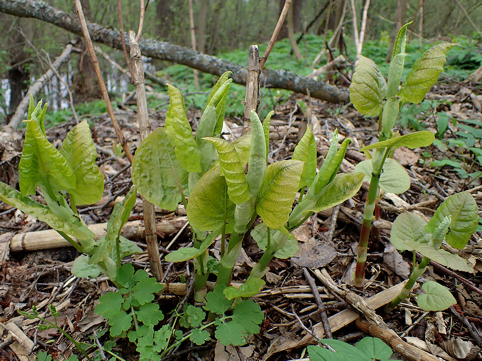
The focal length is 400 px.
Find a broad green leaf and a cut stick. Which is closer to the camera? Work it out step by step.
Broad green leaf: at (181, 132), depth: about 41.6 cm
Cut stick: at (98, 231), depth: about 68.9 cm
Compare the depths: 41.6 < 68.9
Closer to the camera: broad green leaf
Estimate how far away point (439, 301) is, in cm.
45.6
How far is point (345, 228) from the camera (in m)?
0.703
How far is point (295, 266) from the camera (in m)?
0.633
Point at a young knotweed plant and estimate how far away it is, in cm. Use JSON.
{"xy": [388, 111], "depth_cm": 47.6}
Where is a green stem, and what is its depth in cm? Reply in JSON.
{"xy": [367, 222], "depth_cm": 52.4}
